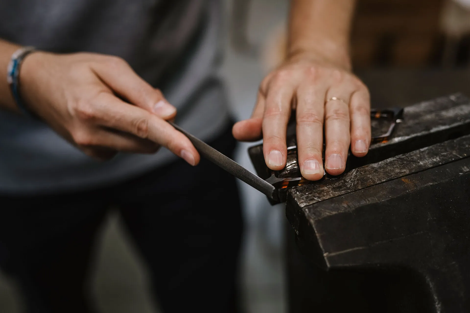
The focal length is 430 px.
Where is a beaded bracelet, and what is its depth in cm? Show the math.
Pixel: (16, 76)
Edge pixels: (17, 49), (21, 112)
Span in the image = √((21 − 17)² + (112 − 49)²) = 63 px
Actual span ≈ 6.2 cm
Depth = focal length × actual span ÷ span in the image = 430 × 6.2 ÷ 63 = 42.3 cm
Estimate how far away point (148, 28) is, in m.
0.499
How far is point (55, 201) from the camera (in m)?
0.554
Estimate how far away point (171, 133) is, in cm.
39.7
